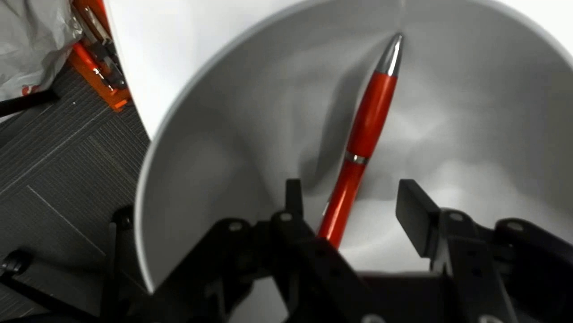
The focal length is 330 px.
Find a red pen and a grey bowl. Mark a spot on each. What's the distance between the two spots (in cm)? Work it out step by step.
Red pen: pixel (369, 116), depth ≈ 14.4 cm
Grey bowl: pixel (210, 148), depth ≈ 12.8 cm
Difference in the image plane ≈ 6.7 cm
Depth difference = 14.4 - 12.8 = 1.6 cm
Straight-line distance = √(difference in the image plane² + depth difference²) = √(6.7² + 1.6²) = 6.9 cm
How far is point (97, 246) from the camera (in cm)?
104.3
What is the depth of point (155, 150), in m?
0.097
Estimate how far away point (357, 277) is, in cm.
8.5
